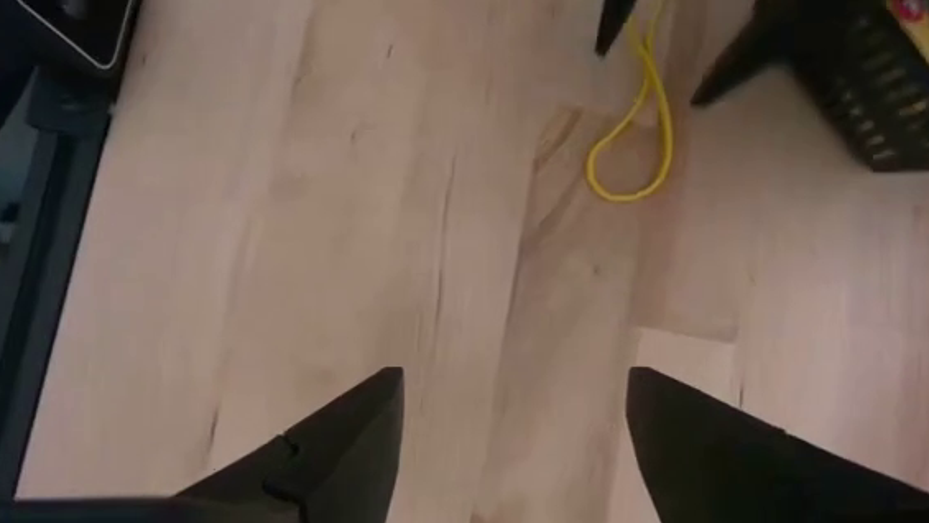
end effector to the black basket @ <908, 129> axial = 12 centimetres.
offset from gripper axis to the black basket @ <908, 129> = Right 16 centimetres, up 4 centimetres.
